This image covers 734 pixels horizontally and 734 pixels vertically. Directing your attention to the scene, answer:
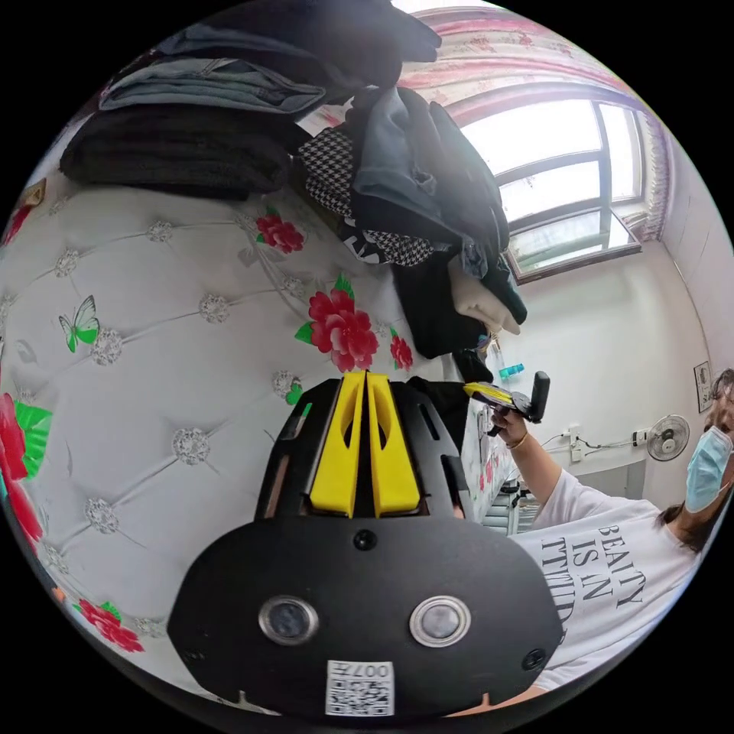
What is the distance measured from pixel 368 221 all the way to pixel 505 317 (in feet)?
1.479

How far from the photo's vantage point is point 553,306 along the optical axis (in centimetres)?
153.6

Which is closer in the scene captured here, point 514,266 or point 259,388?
point 259,388

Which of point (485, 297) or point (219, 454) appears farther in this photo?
point (485, 297)

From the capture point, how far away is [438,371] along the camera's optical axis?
0.593m

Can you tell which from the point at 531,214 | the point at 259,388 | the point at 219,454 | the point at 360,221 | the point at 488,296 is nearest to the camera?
the point at 219,454

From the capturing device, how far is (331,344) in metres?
0.307

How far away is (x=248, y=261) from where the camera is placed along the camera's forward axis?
0.222m

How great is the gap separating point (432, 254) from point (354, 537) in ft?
1.433

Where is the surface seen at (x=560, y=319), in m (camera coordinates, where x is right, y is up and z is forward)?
(1.775, 0.506, 1.496)

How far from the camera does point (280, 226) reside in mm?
270

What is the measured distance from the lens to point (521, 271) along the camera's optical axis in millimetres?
1486

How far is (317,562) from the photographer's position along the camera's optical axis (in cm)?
4.0

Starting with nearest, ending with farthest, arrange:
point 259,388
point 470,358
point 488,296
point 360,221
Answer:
point 259,388
point 360,221
point 488,296
point 470,358

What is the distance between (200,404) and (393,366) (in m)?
0.330

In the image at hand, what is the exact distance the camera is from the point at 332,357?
30.2 cm

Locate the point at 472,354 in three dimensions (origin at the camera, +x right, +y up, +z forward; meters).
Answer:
(0.376, 0.070, 0.728)

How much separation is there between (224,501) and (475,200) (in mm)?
442

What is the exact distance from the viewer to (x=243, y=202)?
219 millimetres

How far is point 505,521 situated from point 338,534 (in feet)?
7.781

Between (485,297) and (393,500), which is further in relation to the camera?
(485,297)

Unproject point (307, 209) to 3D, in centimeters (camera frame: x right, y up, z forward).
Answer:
(-11.4, 30.3, 32.2)

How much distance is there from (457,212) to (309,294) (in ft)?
0.771
